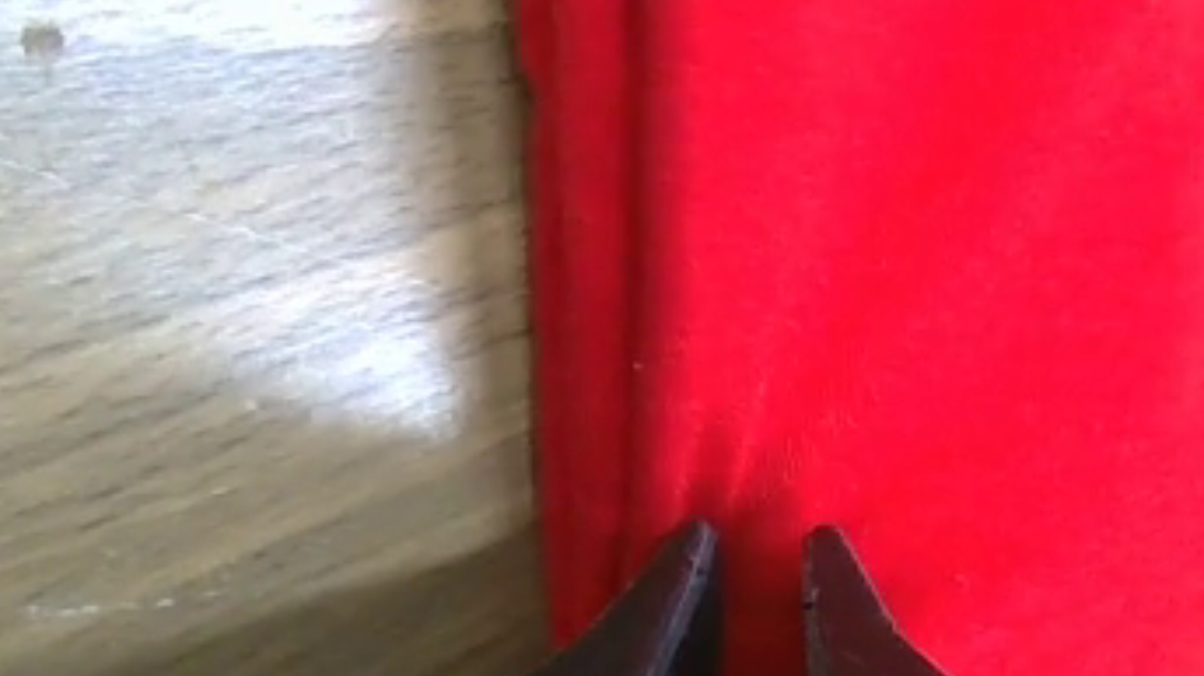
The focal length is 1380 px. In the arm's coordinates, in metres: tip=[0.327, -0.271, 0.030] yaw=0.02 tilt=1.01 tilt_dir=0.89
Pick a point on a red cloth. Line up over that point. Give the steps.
Red cloth: at (978, 15)
Going straight down, the gripper lands at: (745, 555)
Offset right in the picture ≈ 0.041 m
Offset up in the picture ≈ 0.060 m
Picture right, in the arm's axes = (cos(yaw), sin(yaw)) = (cos(0.02), sin(0.02)) = (1.000, 0.020)
Picture up, in the arm's axes = (-sin(yaw), cos(yaw)) = (-0.020, 1.000)
Move = offset right * picture right + offset up * picture up = 0.041 * (1.000, 0.020) + 0.060 * (-0.020, 1.000) = (0.040, 0.061) m
New position = tip + move = (0.327, -0.271) + (0.040, 0.061) = (0.367, -0.210) m
Distance to move = sqrt(0.040^2 + 0.061^2) = 0.073 m
Lined up to begin with (within 0.02 m)? 0.073 >= 0.02, so no
